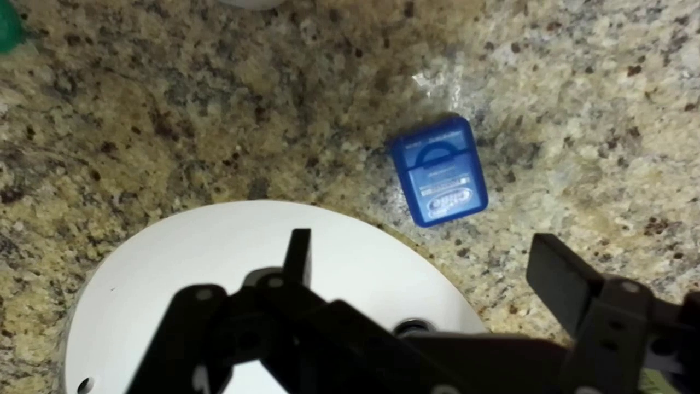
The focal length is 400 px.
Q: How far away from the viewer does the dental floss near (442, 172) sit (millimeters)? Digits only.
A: 198
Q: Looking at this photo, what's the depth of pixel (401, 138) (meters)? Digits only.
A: 0.196
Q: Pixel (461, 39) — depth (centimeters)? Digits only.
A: 19.2
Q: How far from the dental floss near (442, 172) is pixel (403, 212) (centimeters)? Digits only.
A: 3.8
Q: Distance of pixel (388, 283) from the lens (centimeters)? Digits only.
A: 38.6
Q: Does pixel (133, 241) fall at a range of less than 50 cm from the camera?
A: Yes.
